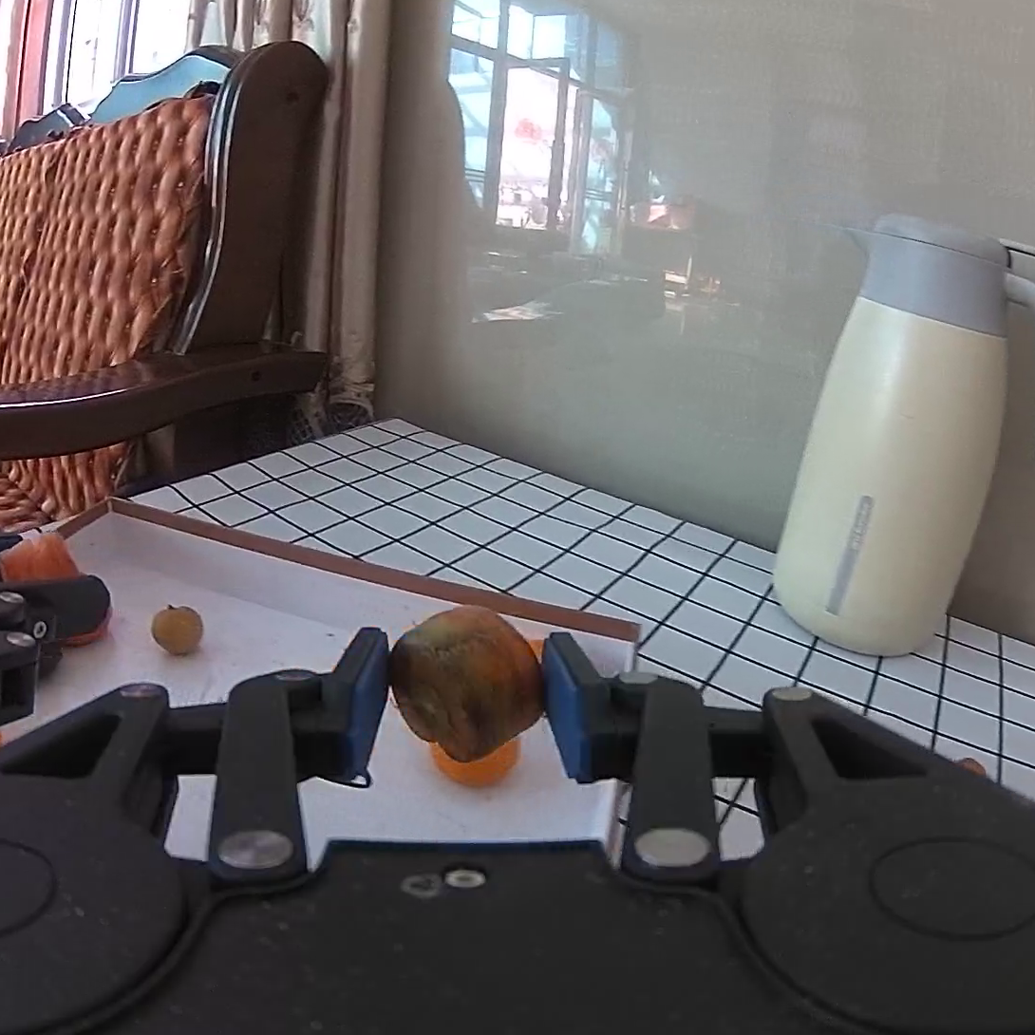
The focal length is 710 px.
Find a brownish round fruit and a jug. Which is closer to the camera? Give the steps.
Brownish round fruit: pixel (467, 679), depth ≈ 12.6 cm
Jug: pixel (902, 452), depth ≈ 36.3 cm
Compare the depths: 12.6 < 36.3
Closer: brownish round fruit
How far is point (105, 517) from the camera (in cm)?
41.5
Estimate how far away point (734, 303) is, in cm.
54.7
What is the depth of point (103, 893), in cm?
4.6
